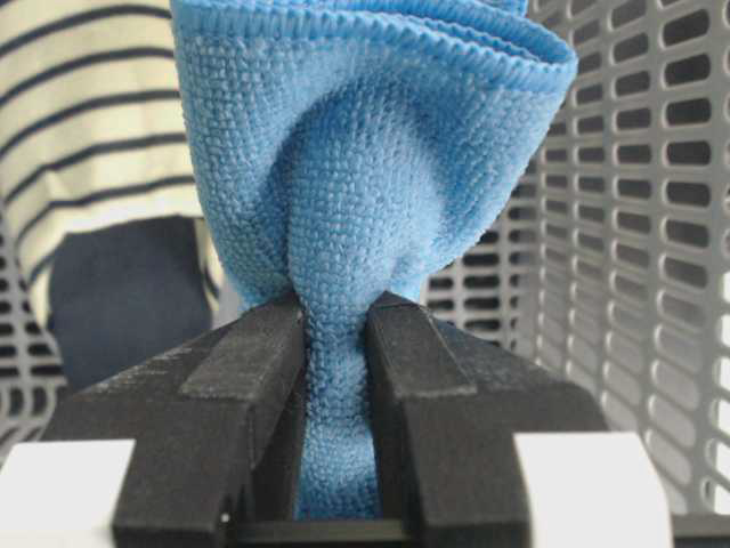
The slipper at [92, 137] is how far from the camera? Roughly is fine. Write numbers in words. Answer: Thirty-two centimetres
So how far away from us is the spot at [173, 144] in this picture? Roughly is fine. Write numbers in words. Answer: Thirty-three centimetres
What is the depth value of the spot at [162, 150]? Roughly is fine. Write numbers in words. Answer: Thirty-three centimetres
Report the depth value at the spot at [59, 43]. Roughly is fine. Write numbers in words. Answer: Thirty-one centimetres
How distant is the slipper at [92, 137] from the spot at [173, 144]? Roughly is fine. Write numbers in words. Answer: Four centimetres
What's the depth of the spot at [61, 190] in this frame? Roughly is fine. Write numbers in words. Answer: Thirty-three centimetres
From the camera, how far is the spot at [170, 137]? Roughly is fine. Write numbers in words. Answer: Thirty-three centimetres
